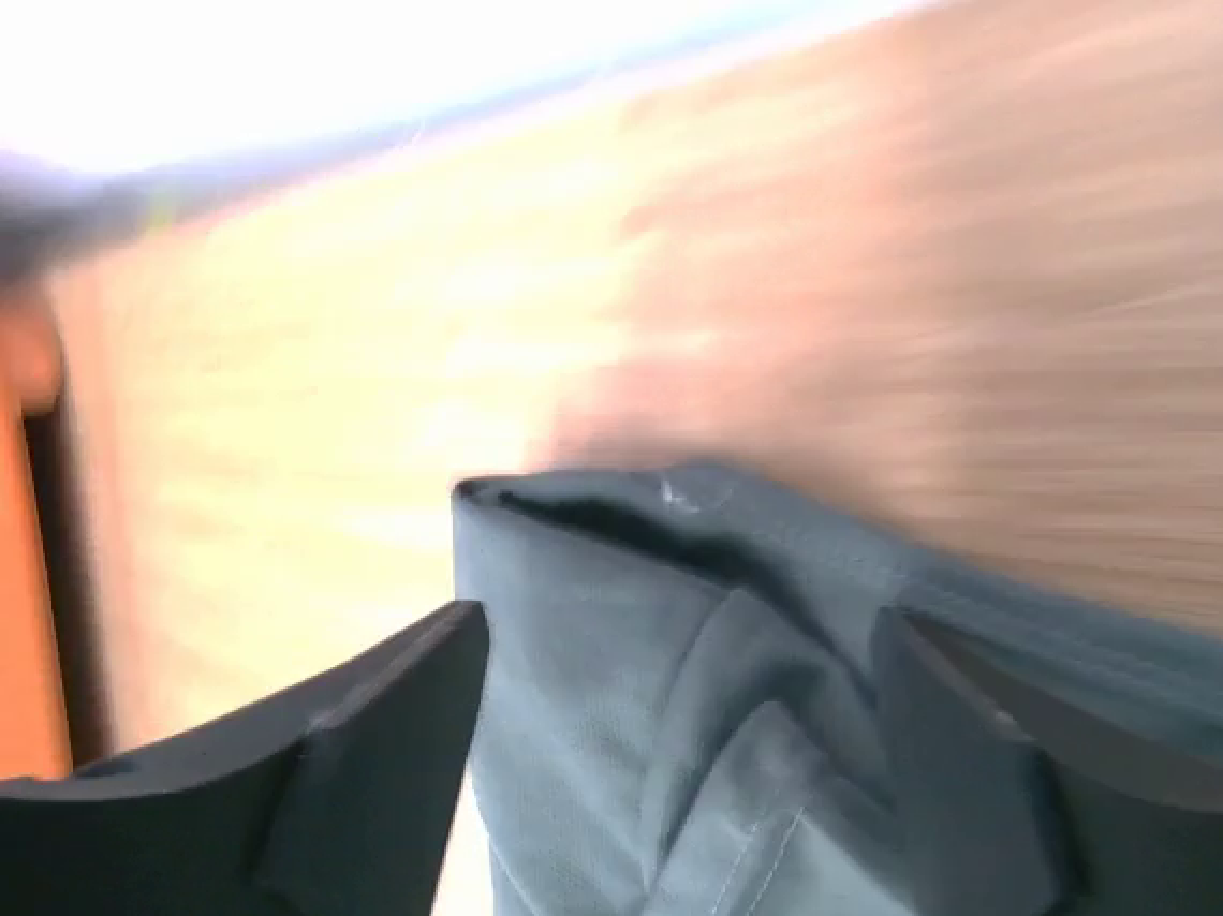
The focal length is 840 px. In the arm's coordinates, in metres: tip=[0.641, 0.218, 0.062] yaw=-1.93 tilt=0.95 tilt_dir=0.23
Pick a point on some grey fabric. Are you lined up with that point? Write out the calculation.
Grey fabric: pixel (679, 773)
Where the gripper would land if lowered vertically: (747, 592)
Gap right in the image ≈ -0.014 m
Gap up in the image ≈ -0.040 m
Image right, in the arm's axes = (cos(yaw), sin(yaw)) = (cos(-1.93), sin(-1.93)) = (-0.352, -0.936)
Image up, in the arm's axes = (-sin(yaw), cos(yaw)) = (0.936, -0.352)
Move = gap right * image right + gap up * image up = -0.014 * (-0.352, -0.936) + (-0.040) * (0.936, -0.352) = (-0.033, 0.027) m
Target = tip + move = (0.641, 0.218) + (-0.033, 0.027) = (0.608, 0.245) m
Length of the move = sqrt((-0.033)^2 + 0.027^2) = 0.043 m
Lined up (within 0.02 m)? 0.043 >= 0.02, so no
